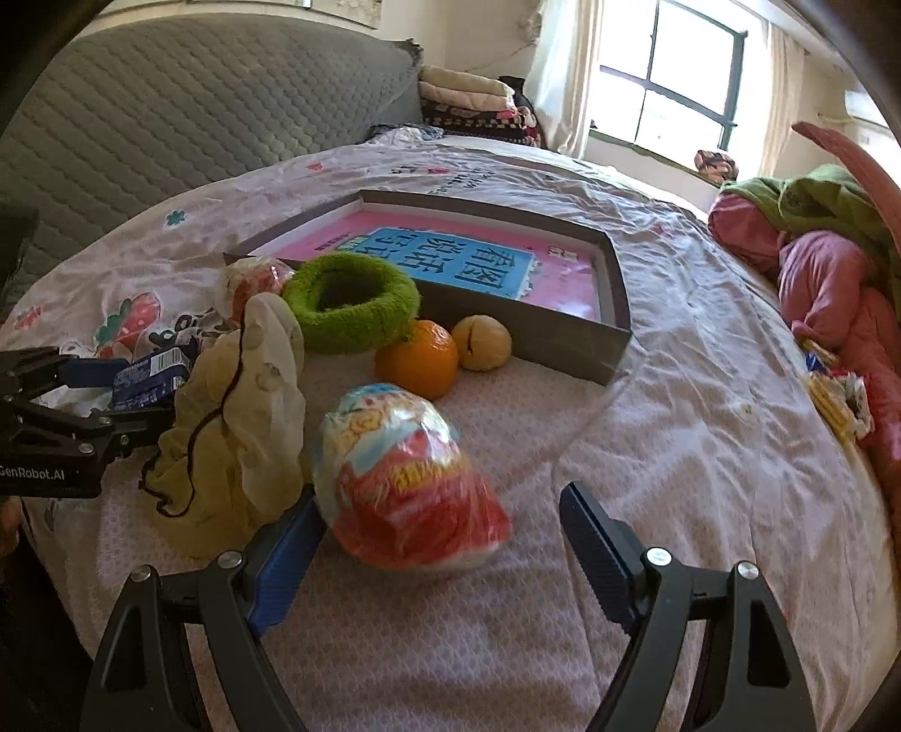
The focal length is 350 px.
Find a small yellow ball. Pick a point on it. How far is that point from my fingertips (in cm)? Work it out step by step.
Where the fingertips would meet: at (450, 489), depth ≈ 12.9 cm
Small yellow ball: at (482, 342), depth ≈ 16.9 cm
Ahead = object depth - fingertip depth = 16.9 - 12.9 = 4.0 cm
Right of the fingertips ≈ 1.6 cm
Down from the fingertips ≈ -6.2 cm
Straight-line distance = √(ahead² + right² + down²) = √(4.0² + 1.6² + (-6.2)²) = 7.5 cm
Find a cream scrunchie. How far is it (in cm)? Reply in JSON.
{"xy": [236, 416], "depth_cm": 8.9}
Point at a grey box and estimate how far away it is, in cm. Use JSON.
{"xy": [563, 337], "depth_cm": 18.1}
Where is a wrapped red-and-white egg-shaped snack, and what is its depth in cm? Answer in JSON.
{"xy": [406, 479], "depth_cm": 8.6}
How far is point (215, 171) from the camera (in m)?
0.574
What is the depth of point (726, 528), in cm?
11.8
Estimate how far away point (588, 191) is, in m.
0.577
